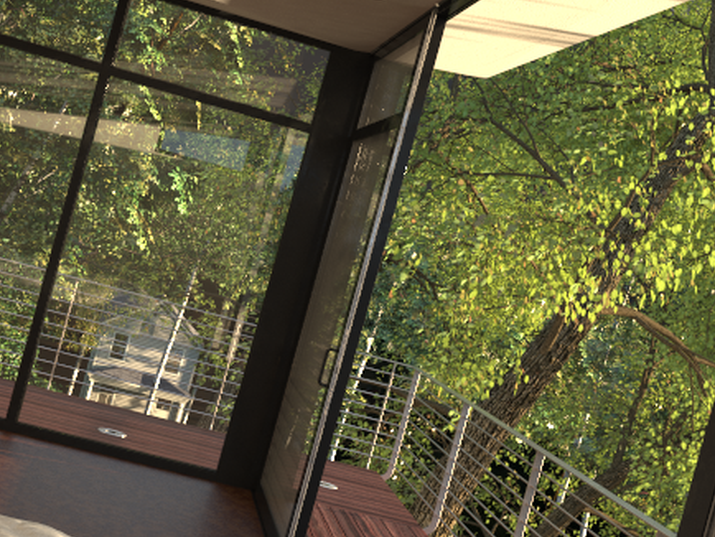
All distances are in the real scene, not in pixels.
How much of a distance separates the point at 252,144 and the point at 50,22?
4.08 feet

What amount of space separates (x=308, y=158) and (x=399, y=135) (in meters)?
1.90

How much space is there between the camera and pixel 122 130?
7.87 meters

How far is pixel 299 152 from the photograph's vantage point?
26.2 ft

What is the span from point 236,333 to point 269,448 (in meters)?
0.69

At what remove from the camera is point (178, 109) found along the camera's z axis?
25.9 feet

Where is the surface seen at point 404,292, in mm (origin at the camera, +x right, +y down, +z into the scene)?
(1737, 885, 53684)

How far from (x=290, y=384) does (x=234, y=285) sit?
72 cm

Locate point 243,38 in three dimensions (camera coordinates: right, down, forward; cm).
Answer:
(-62, -124, 793)

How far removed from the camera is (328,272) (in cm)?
728

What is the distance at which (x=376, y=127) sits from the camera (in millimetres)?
6908

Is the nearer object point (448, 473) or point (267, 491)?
point (267, 491)

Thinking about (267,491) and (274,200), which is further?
(274,200)

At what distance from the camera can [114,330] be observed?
7.91 meters

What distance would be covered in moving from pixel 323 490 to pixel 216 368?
45.9 inches

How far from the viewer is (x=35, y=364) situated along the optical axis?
7858 millimetres

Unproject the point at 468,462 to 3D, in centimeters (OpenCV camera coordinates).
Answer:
(85, 148, 1110)

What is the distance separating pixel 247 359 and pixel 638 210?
522cm

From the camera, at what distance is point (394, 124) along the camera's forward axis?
20.8 ft

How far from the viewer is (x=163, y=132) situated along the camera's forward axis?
25.9 feet
